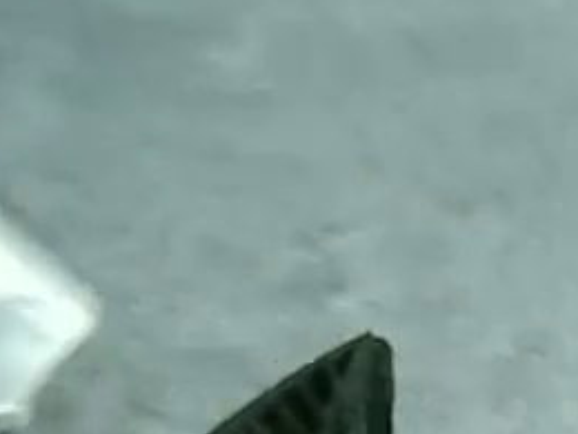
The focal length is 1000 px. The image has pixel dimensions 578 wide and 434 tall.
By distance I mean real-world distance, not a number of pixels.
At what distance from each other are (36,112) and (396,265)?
3.98 inches

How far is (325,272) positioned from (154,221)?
0.153 ft

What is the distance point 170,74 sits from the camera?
0.27m

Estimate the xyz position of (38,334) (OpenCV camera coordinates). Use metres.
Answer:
(-0.064, 0.031, 0.281)

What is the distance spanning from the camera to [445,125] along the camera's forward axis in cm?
26.8

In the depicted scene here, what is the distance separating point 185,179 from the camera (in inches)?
10.81

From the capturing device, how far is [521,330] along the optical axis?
271 mm

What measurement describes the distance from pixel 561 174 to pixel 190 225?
101mm

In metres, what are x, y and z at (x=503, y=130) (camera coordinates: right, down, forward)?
(0.058, -0.024, 0.267)

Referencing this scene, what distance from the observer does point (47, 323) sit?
11.04 inches

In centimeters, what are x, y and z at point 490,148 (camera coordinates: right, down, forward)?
(5.4, -1.9, 26.8)

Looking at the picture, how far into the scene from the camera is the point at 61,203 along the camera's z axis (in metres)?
0.28

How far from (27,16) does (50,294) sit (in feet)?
0.24

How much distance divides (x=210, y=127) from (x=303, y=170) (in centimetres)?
2.7

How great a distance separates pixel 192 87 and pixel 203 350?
0.07 m

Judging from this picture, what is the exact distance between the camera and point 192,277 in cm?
27.7

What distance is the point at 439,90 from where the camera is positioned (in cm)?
26.8

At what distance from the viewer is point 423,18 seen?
0.877 ft
